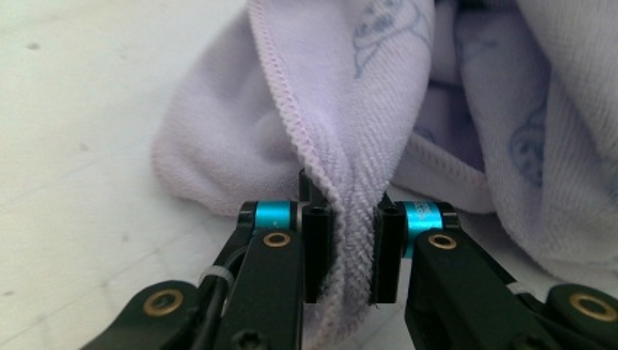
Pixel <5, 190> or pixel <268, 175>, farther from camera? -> pixel <5, 190>
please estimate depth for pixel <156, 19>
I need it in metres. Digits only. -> 0.22
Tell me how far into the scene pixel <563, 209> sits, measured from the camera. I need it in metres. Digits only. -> 0.10
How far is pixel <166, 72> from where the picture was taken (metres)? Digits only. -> 0.18
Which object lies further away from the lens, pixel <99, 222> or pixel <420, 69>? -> pixel <99, 222>
